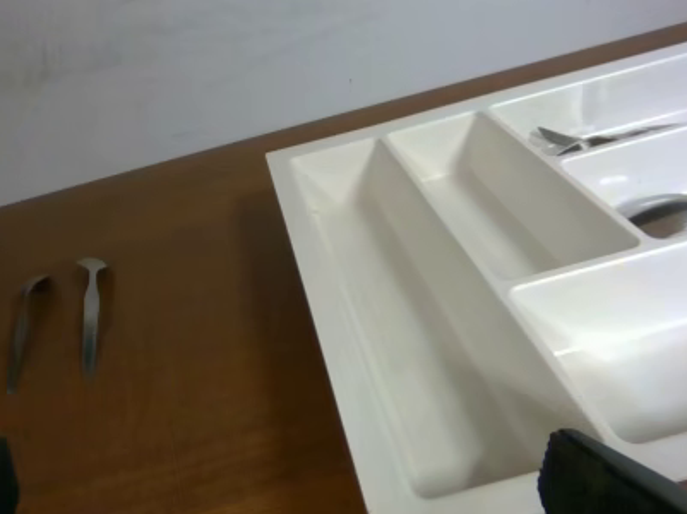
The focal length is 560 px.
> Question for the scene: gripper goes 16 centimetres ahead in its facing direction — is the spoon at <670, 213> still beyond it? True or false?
true
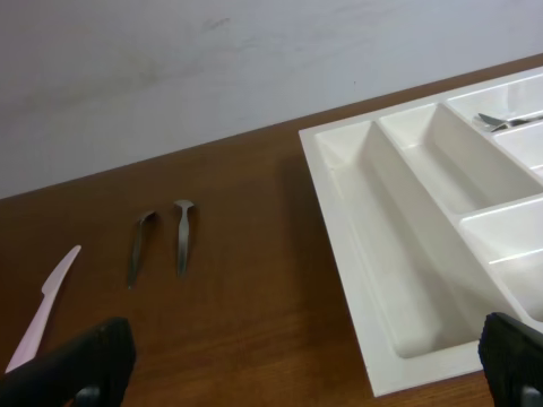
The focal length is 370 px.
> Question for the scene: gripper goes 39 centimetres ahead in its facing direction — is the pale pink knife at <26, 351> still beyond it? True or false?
false
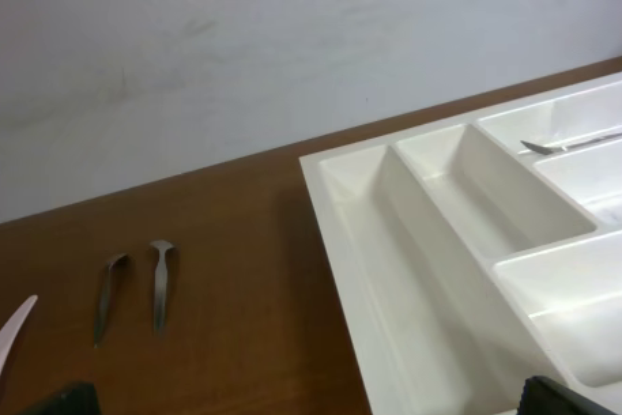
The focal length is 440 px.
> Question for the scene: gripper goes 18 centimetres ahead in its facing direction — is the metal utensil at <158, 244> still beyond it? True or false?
true
